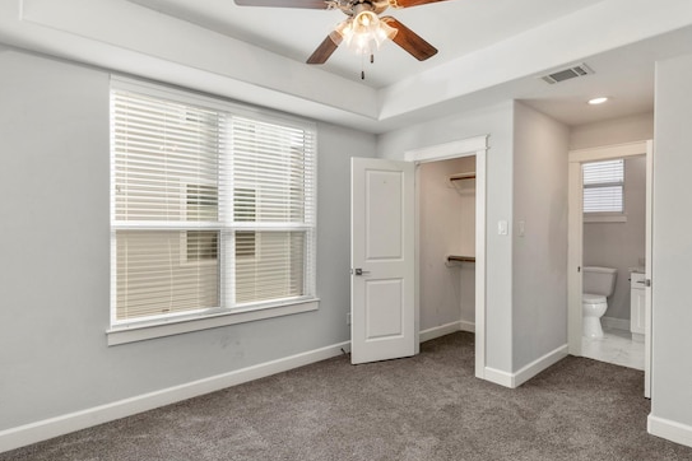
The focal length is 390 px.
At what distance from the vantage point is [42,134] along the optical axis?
235 cm

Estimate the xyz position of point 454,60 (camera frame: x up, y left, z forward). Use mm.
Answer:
(1361, -862, 3140)

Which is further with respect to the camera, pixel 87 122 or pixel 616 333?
pixel 616 333

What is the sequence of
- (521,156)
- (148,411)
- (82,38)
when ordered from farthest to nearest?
1. (521,156)
2. (148,411)
3. (82,38)

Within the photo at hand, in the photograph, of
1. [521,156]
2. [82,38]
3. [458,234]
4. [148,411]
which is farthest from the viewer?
[458,234]

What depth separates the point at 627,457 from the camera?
2.31 metres

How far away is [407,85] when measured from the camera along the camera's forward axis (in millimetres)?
3560

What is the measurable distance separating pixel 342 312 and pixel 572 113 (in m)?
2.90

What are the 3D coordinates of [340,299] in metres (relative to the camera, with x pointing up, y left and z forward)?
(-0.71, 0.06, 4.07)

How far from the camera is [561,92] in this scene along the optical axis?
3059 millimetres

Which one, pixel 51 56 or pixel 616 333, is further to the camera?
pixel 616 333

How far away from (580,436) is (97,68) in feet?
12.8

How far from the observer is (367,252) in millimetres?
3823

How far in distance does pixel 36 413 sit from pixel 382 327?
8.95ft

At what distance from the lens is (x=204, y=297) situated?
3.15 metres

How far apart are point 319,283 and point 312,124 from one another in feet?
5.11

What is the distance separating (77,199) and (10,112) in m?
0.60

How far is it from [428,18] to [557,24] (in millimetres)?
825

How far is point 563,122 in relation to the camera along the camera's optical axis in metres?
3.95

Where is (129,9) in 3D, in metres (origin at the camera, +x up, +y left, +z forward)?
(1.33, 1.30, 2.28)

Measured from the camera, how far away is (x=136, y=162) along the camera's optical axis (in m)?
2.74

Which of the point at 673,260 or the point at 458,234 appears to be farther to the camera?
the point at 458,234

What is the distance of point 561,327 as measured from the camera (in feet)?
13.2
